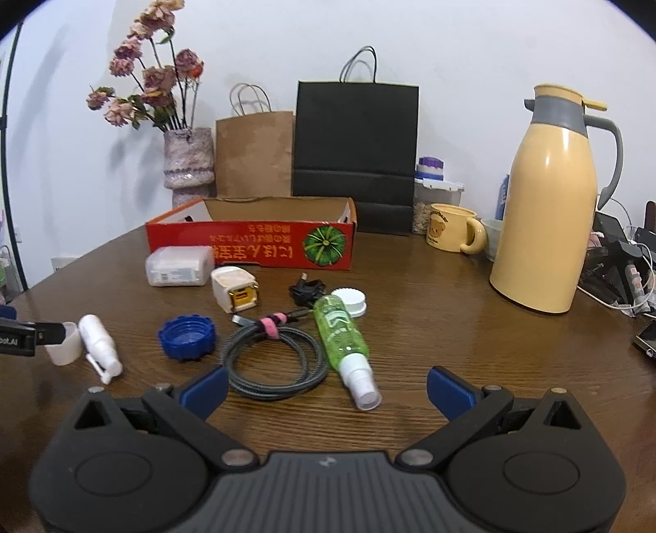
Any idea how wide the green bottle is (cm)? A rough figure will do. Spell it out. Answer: Three centimetres.
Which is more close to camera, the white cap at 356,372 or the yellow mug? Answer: The white cap.
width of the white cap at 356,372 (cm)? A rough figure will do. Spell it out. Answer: Two centimetres.
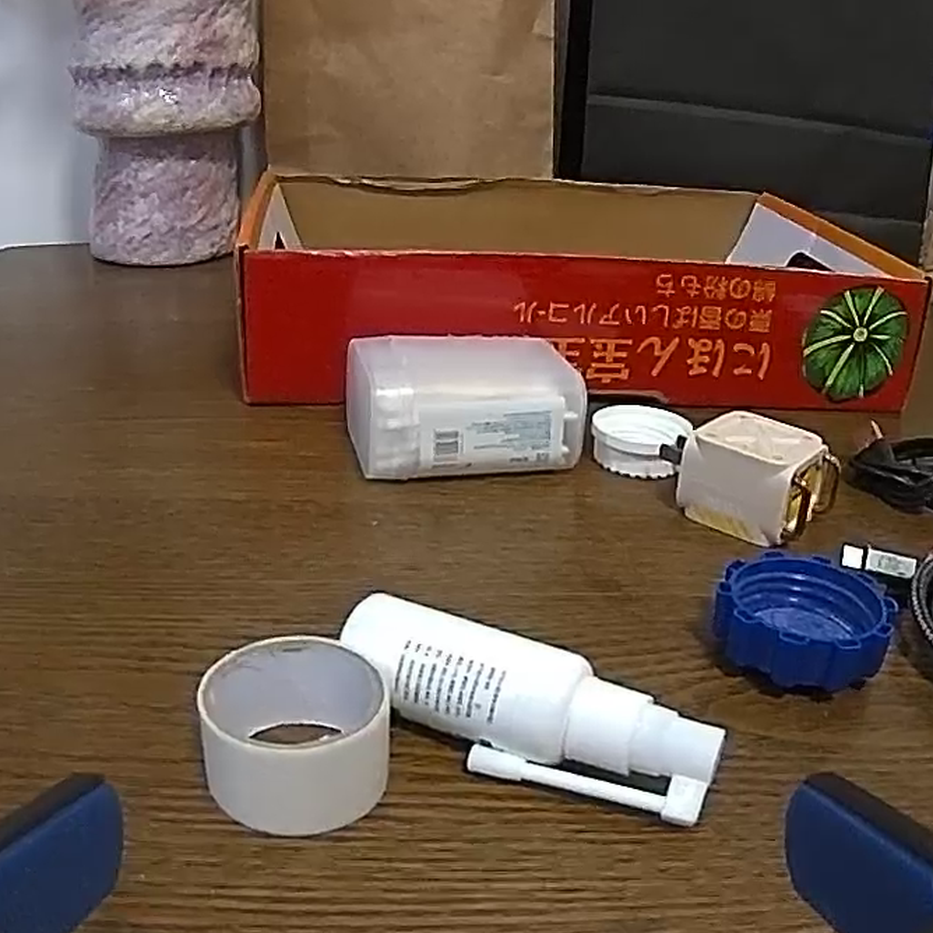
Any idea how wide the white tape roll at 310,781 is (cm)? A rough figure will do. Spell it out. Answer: Four centimetres.
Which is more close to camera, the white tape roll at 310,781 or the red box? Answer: The white tape roll.
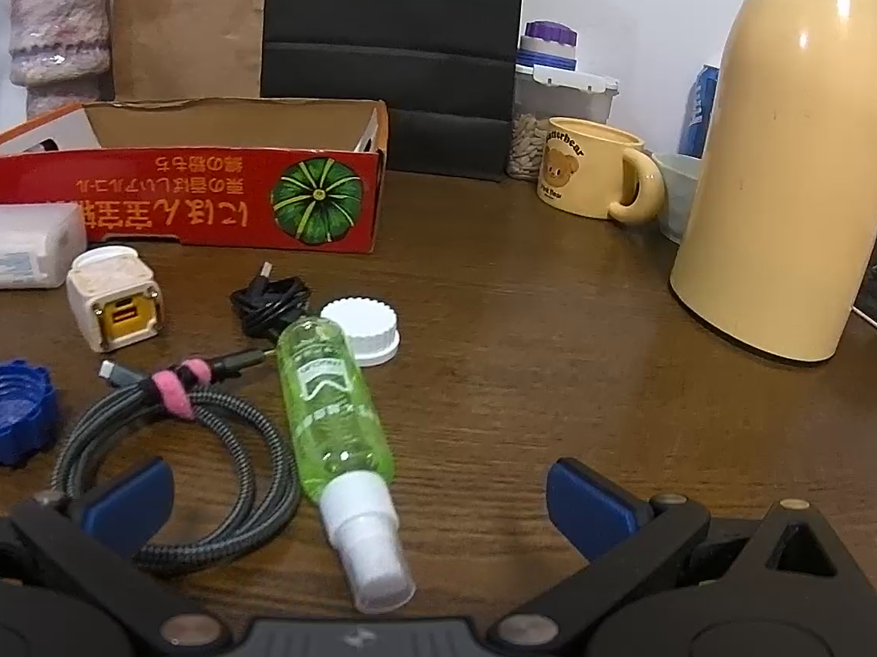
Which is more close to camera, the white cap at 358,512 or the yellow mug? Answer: The white cap.
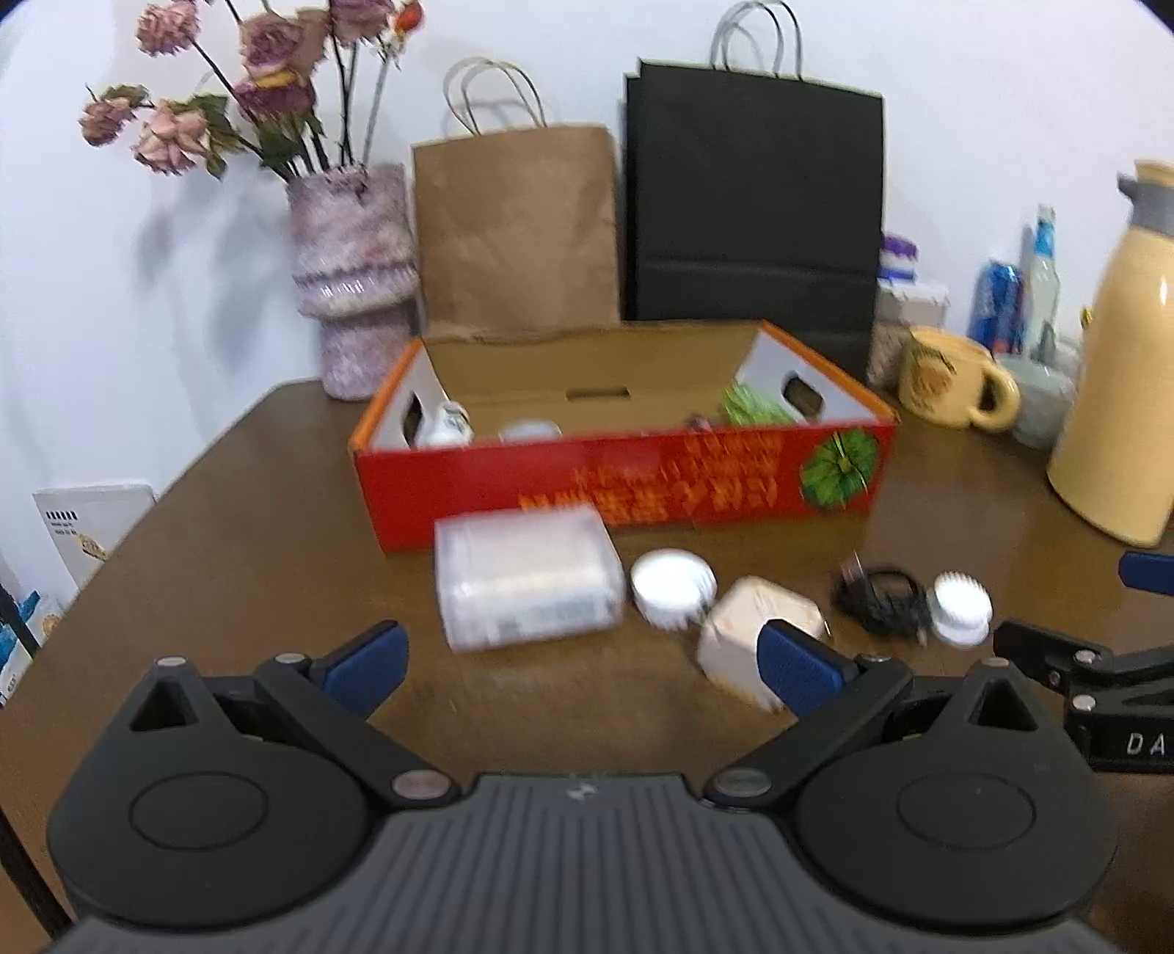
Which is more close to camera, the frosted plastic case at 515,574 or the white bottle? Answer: The frosted plastic case.
